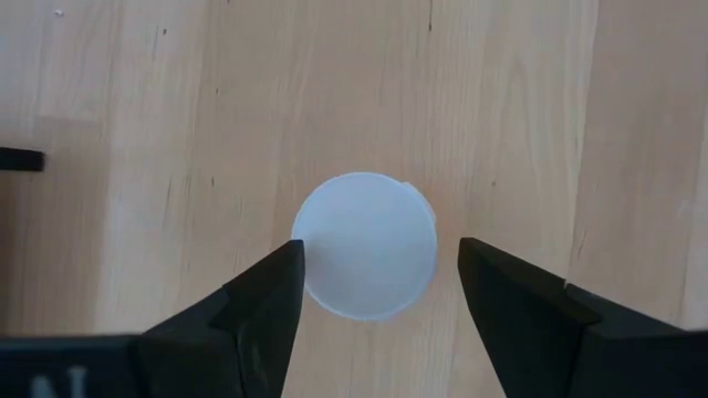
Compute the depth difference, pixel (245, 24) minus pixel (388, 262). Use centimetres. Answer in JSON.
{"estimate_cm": 7.5}
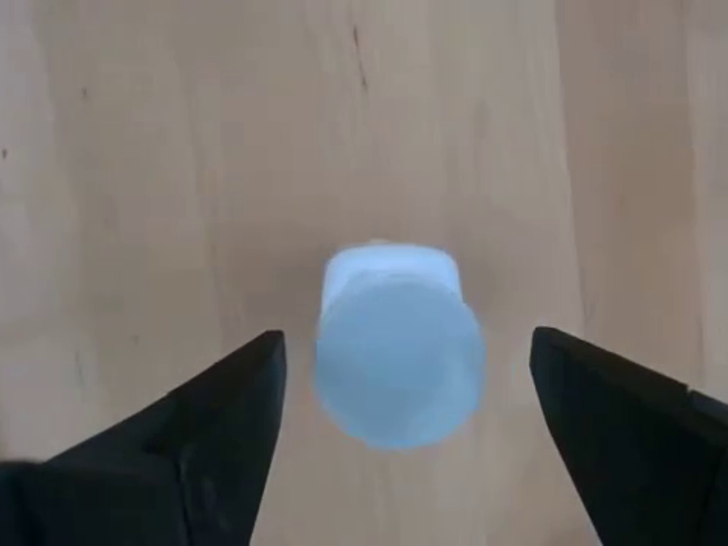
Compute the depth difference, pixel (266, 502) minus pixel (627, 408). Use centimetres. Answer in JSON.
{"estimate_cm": 12.4}
